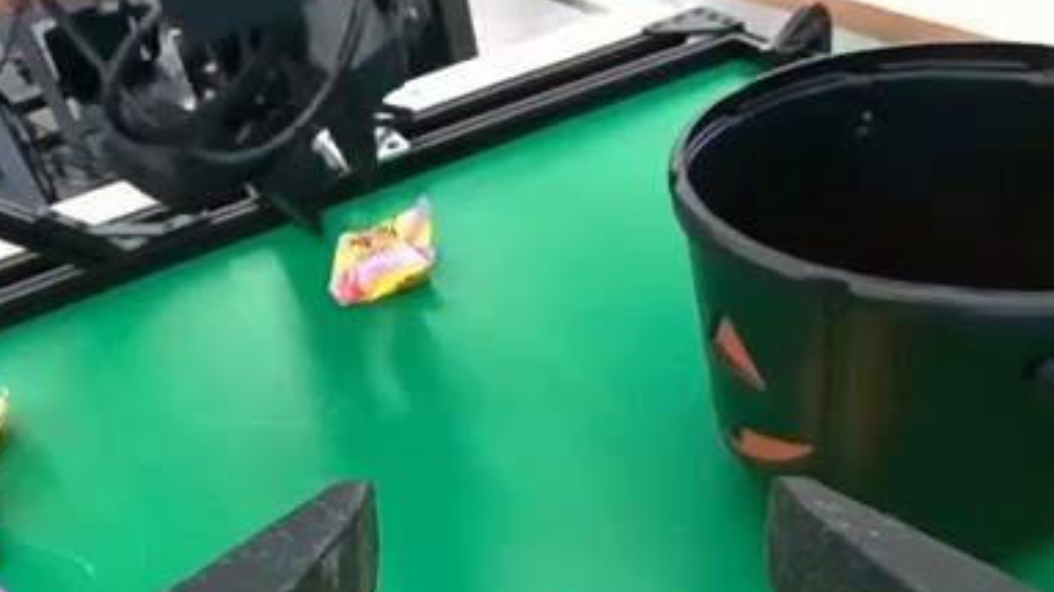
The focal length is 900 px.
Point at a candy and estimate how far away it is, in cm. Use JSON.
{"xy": [386, 249], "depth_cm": 54.0}
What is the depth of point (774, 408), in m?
0.29
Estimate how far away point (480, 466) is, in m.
0.41
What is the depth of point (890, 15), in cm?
66.4
